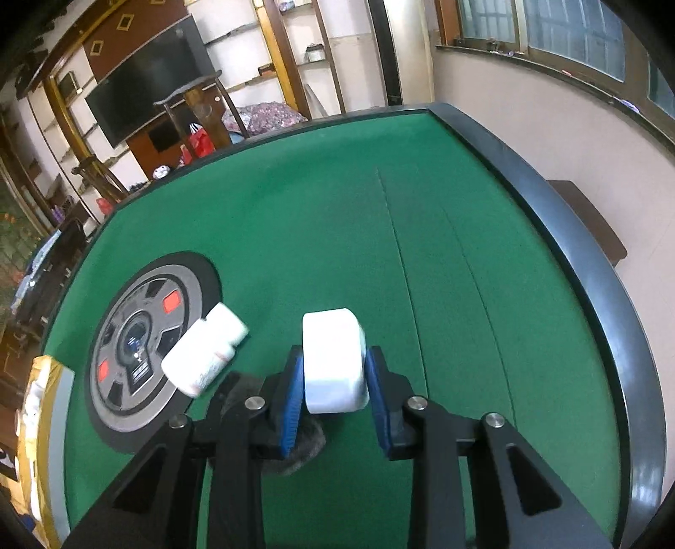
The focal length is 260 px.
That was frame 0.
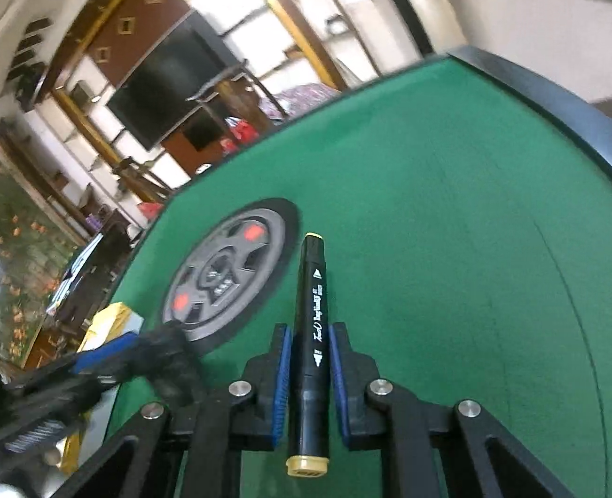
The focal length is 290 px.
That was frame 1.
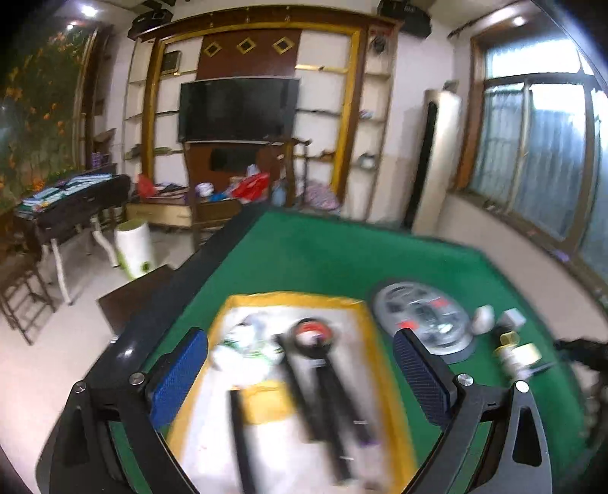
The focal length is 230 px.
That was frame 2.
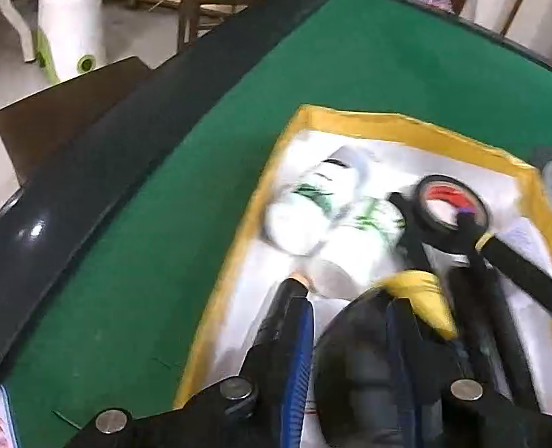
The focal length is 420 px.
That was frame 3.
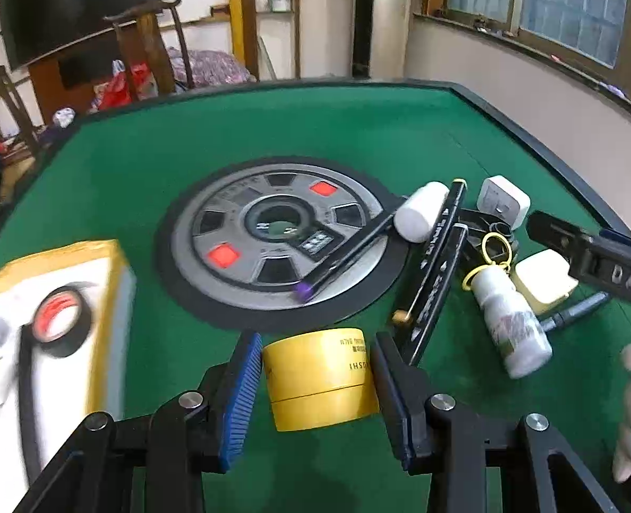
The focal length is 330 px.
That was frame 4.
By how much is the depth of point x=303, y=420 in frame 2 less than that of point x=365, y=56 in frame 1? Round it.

154 centimetres

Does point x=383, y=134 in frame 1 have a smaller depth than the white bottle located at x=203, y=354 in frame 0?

No

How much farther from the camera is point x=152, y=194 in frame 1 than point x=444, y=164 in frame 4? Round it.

238 centimetres

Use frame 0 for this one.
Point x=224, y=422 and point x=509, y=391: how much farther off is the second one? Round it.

~5 centimetres

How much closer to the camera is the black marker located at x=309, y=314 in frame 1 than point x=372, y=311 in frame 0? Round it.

5 centimetres

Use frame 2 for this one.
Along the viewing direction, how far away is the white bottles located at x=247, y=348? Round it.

~24 centimetres

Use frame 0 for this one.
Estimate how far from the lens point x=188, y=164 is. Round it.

~49 centimetres

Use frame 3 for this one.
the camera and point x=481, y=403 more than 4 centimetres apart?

Yes

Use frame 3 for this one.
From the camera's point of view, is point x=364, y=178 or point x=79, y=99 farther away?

Point x=79, y=99

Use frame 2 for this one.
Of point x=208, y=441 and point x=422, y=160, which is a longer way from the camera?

Point x=422, y=160

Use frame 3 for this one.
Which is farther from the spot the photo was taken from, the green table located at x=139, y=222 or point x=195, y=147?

Point x=195, y=147

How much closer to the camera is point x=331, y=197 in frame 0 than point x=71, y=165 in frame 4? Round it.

14 centimetres

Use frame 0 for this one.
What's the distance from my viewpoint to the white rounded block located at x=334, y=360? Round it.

~10 centimetres

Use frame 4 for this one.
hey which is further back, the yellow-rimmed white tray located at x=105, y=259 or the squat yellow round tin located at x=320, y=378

The yellow-rimmed white tray

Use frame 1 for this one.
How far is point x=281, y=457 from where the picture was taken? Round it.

~14 centimetres

